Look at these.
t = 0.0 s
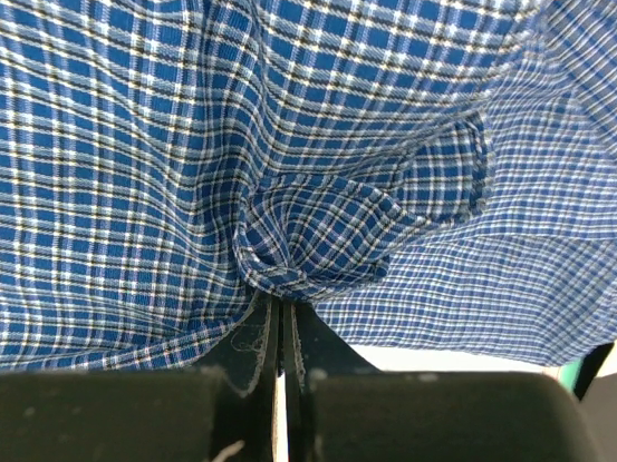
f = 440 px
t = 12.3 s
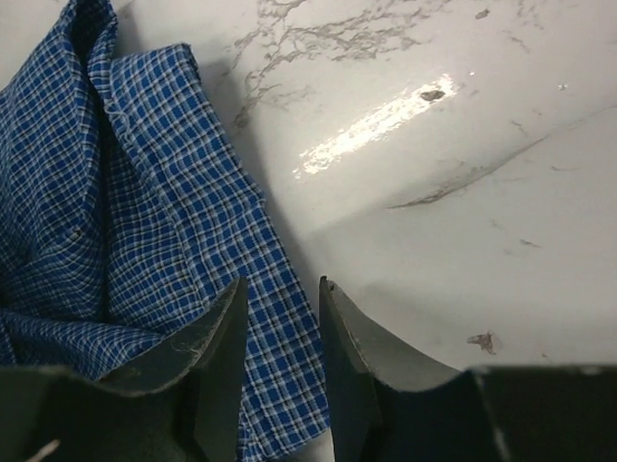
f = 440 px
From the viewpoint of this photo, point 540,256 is 14 cm away.
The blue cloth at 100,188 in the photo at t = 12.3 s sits 20 cm from the camera.
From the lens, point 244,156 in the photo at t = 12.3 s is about 19 cm away.
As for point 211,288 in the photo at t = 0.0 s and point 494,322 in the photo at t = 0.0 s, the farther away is point 494,322 in the photo at t = 0.0 s.
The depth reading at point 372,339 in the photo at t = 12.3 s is 9 cm.
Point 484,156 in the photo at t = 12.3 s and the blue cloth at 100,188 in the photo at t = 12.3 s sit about 17 cm from each other.
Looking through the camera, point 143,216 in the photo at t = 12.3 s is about 20 cm away.
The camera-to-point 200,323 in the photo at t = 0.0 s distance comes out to 14 cm.
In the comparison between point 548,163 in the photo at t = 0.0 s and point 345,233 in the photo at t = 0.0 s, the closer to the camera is point 345,233 in the photo at t = 0.0 s.
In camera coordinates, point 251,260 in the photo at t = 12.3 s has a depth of 17 cm.
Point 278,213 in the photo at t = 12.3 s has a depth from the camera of 18 cm.
